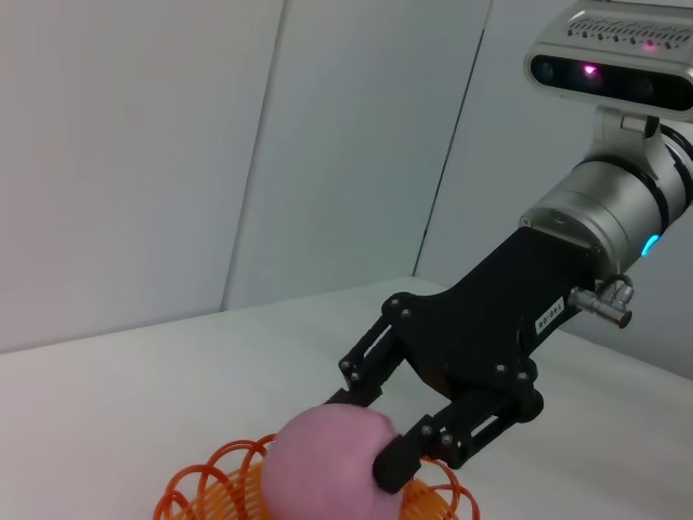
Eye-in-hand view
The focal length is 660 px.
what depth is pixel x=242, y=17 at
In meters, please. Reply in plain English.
In camera coordinates, pixel x=242, y=17 has a depth of 0.513 metres.
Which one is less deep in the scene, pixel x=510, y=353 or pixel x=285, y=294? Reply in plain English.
Looking at pixel x=510, y=353 and pixel x=285, y=294, what sits nearer the lens is pixel x=510, y=353.
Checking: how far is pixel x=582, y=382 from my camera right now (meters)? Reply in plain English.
The camera's distance to pixel x=582, y=382 comes out to 0.656 metres.
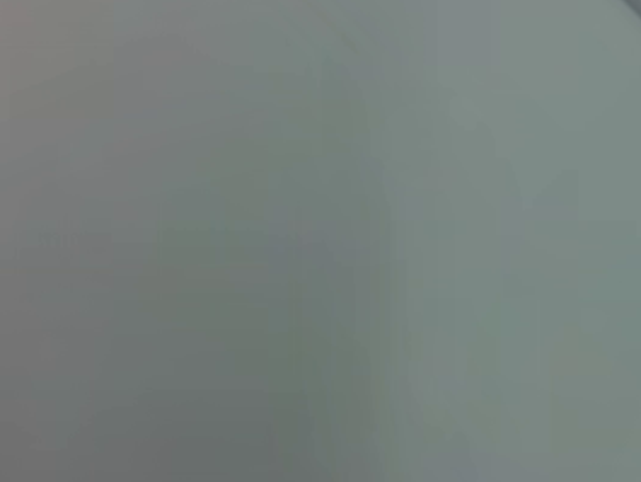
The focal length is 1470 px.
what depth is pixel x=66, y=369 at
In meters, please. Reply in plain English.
In camera coordinates, pixel x=66, y=369 has a depth of 0.208 metres.
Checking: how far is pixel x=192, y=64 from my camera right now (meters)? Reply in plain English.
The camera's distance to pixel x=192, y=64 comes out to 0.254 metres.
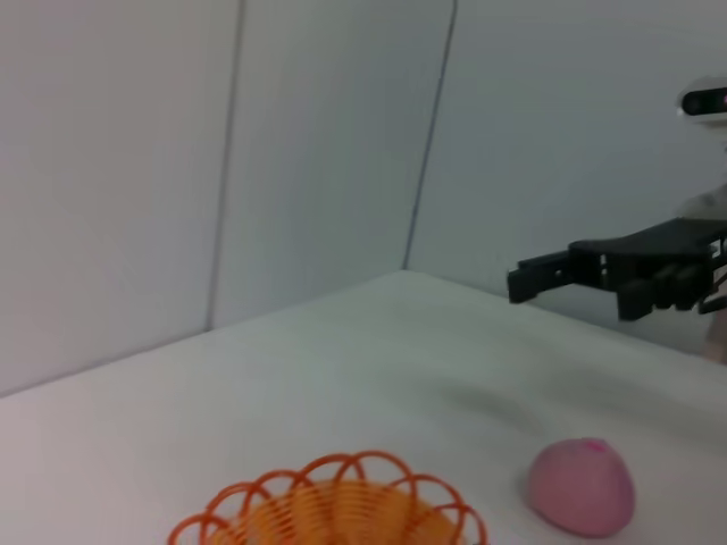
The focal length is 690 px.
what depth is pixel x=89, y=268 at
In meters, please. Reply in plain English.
In camera coordinates, pixel x=89, y=268 has a depth of 0.489 metres.
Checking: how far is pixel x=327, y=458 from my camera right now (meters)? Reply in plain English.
The camera's distance to pixel x=327, y=458 comes out to 0.372 metres.
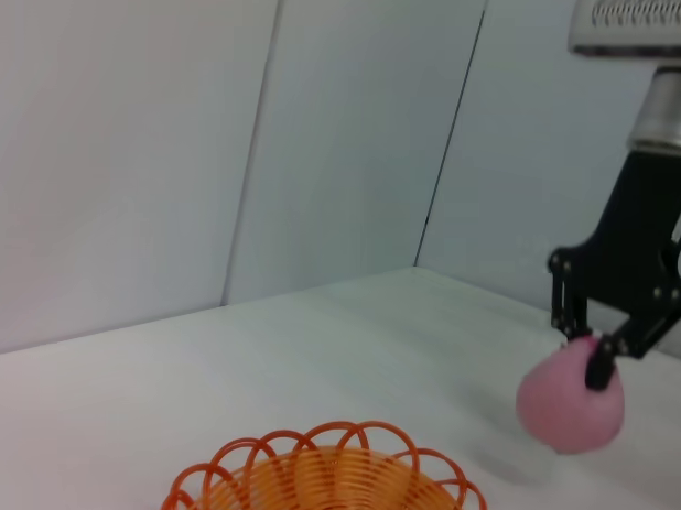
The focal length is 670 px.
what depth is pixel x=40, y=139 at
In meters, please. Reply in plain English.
In camera coordinates, pixel x=40, y=139 has a depth of 0.423 metres.
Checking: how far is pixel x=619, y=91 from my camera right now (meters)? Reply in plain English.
The camera's distance to pixel x=619, y=91 comes out to 0.762 metres.
